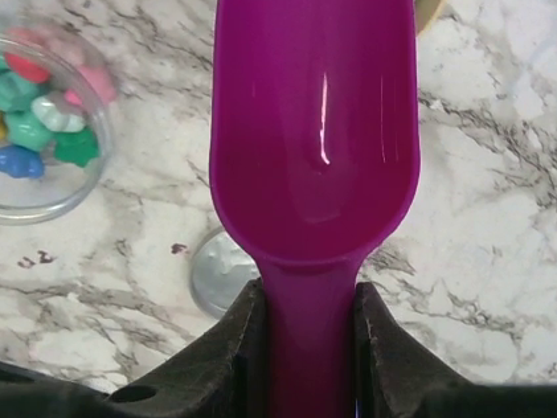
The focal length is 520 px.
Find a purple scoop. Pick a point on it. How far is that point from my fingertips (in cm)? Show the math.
Where the fingertips would meet: at (319, 292), depth ≈ 14.9 cm
Purple scoop: at (314, 154), depth ≈ 15.7 cm
Forward = object depth - fingertip depth = 15.7 - 14.9 = 0.8 cm
Right of the fingertips ≈ -0.2 cm
Down from the fingertips ≈ -4.1 cm
Total distance = √(forward² + right² + down²) = √(0.8² + (-0.2)² + (-4.1)²) = 4.2 cm
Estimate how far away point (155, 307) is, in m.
0.356
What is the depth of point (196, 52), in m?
0.274
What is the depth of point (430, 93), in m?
0.317
